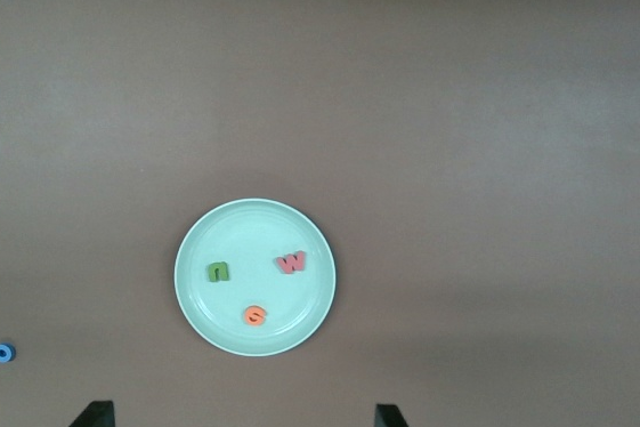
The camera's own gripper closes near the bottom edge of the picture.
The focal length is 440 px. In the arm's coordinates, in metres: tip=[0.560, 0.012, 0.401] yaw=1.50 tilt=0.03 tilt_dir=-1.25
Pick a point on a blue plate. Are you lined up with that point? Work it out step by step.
Blue plate: at (256, 267)
Spot straight below the gripper: (275, 260)
Offset right in the image ≈ -0.023 m
Offset up in the image ≈ -0.010 m
Image right, in the arm's axes = (cos(yaw), sin(yaw)) = (cos(1.50), sin(1.50)) = (0.071, 0.997)
Image up, in the arm's axes = (-sin(yaw), cos(yaw)) = (-0.997, 0.071)
Move = offset right · image right + offset up · image up = -0.023 · (0.071, 0.997) + (-0.010) · (-0.997, 0.071) = (0.008, -0.024) m
New position = tip + move = (0.560, 0.012) + (0.008, -0.024) = (0.568, -0.012) m
Distance to move = √(0.008² + (-0.024)²) = 0.025 m
Lined up (within 0.02 m)? 0.025 ≥ 0.02, so no
